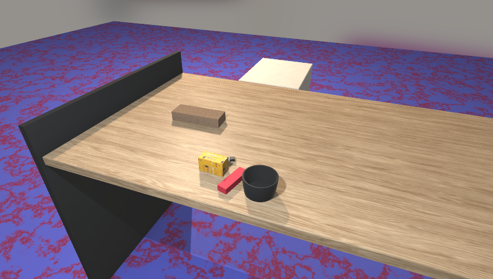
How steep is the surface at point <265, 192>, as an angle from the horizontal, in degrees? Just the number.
85
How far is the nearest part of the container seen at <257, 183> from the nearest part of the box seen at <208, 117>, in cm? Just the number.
29.2
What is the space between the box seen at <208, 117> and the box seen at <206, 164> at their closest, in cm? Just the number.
19.9
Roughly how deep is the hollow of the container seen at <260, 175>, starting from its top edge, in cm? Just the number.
4.7
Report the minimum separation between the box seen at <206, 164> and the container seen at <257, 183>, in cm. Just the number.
6.5
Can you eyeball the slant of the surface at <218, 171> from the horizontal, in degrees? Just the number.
90
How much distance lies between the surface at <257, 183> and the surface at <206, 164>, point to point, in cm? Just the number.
14.4
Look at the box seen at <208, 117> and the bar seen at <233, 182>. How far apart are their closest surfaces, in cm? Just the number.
24.6
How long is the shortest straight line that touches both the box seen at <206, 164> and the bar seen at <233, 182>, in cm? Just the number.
2.2
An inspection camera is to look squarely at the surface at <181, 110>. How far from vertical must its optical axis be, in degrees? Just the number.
2
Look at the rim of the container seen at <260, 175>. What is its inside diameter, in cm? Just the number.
8.2
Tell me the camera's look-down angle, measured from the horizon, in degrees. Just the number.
32
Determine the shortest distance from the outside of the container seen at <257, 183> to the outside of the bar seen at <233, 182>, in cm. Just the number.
1.8
